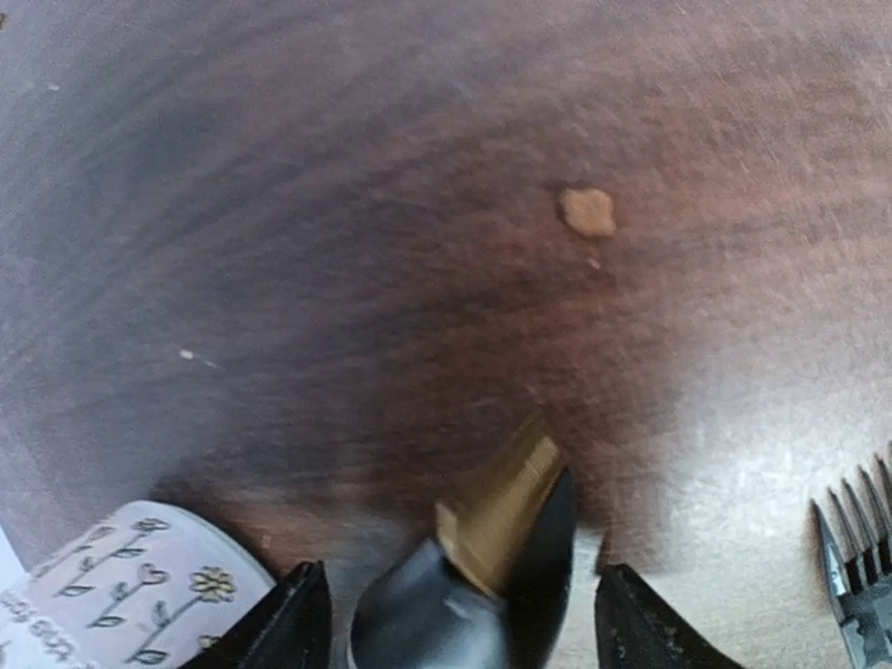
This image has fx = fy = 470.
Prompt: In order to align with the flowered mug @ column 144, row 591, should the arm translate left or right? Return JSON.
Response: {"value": "left"}

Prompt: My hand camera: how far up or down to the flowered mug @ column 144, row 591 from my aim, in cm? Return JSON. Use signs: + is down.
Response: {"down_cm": 0.4}

